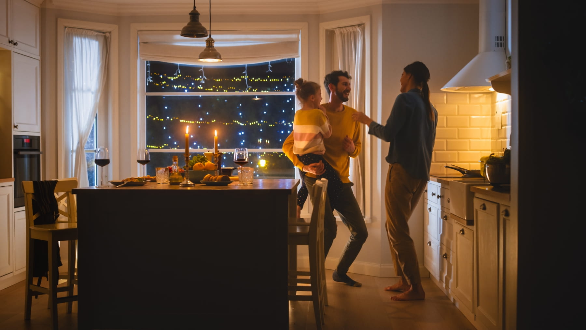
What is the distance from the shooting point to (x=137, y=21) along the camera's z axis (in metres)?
4.68

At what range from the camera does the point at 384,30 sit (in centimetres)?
418

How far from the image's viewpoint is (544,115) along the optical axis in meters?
1.97

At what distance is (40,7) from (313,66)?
106 inches

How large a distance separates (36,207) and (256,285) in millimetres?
1700

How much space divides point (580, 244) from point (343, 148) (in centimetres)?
191

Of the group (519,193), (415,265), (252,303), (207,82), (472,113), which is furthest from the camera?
(207,82)

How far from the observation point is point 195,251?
2.58 meters

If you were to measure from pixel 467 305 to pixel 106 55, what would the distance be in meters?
4.02

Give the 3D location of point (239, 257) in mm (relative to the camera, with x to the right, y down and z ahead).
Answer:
(-297, 514, 2557)

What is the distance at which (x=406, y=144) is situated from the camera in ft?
10.6

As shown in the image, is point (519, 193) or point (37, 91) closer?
point (519, 193)

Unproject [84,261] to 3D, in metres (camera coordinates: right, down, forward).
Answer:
(-1.18, 0.55, 2.59)

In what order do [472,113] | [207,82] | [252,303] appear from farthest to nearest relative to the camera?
[207,82]
[472,113]
[252,303]

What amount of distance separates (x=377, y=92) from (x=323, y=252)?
5.92 feet

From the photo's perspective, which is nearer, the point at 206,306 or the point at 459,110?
the point at 206,306

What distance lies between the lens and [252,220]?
2537 millimetres

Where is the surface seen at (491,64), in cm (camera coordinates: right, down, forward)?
(150, -76, 345)

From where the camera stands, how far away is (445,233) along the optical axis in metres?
3.29

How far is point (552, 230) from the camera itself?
6.44 feet

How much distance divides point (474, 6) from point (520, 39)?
2.44m

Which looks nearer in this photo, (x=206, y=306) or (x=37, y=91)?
(x=206, y=306)

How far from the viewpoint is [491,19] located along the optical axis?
3.58 metres
